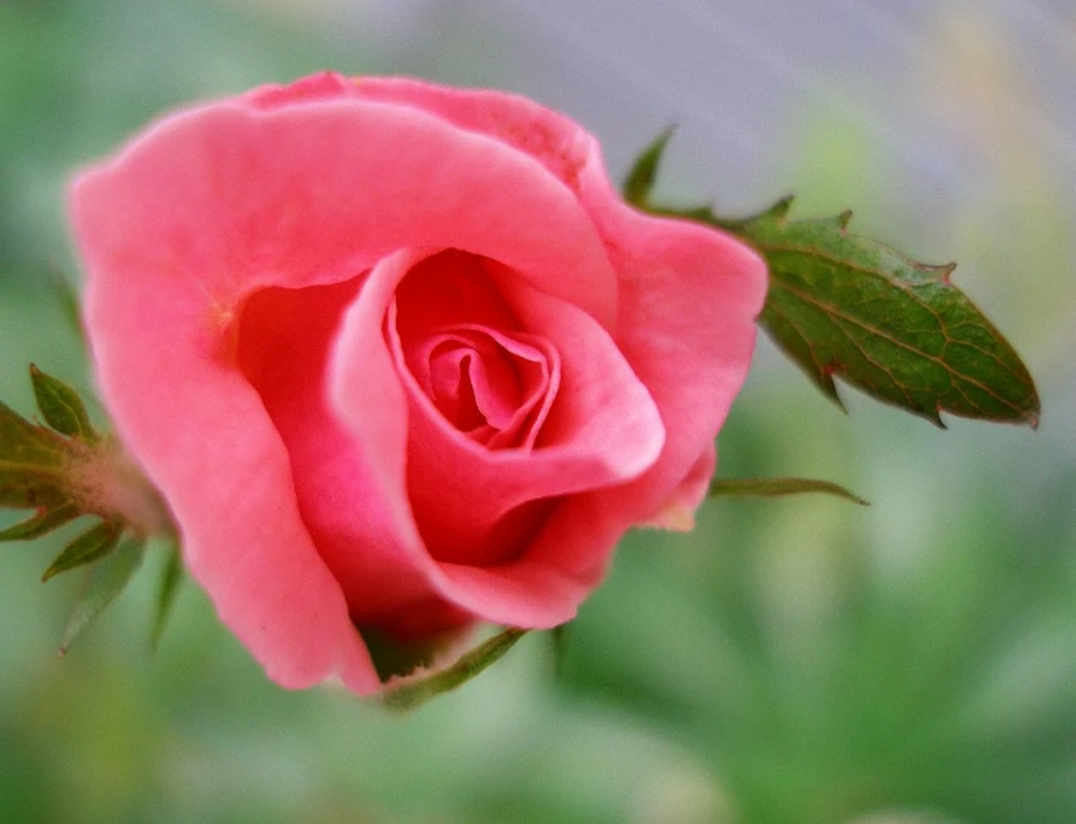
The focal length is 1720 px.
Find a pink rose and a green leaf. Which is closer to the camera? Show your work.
Pink rose: pixel (401, 356), depth ~ 13.4 cm
Green leaf: pixel (880, 320), depth ~ 16.2 cm
Compare the depths: 13.4 < 16.2
Closer: pink rose
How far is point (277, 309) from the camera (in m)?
0.145
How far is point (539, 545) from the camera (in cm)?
15.1
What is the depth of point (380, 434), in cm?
12.4
